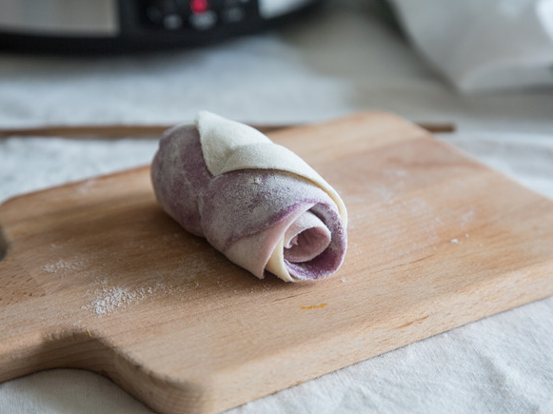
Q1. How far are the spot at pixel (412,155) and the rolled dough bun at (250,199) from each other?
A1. Approximately 119 mm.

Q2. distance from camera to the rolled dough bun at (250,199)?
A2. Maybe 368 mm.

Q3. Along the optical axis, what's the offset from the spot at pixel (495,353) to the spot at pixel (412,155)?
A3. 104 mm behind.

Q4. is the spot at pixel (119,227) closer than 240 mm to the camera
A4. No

